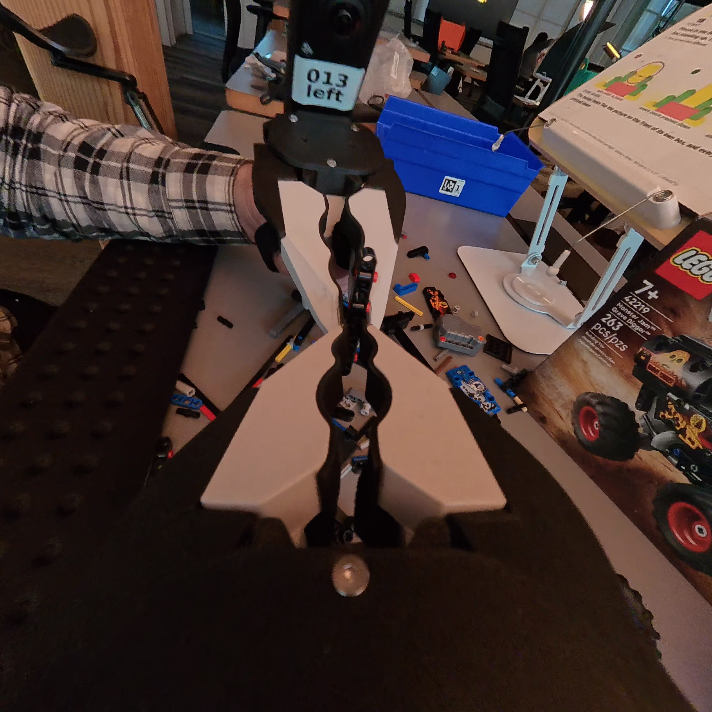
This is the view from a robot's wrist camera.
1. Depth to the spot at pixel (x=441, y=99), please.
120.5 cm.
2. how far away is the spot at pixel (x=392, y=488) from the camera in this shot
7.0 cm.
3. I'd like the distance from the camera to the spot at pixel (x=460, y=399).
9.1 cm.
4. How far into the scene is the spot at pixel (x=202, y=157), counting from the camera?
27.5 cm.
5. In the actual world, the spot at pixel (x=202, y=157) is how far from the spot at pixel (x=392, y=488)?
32.1 cm.
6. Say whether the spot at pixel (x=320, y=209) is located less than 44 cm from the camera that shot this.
Yes.
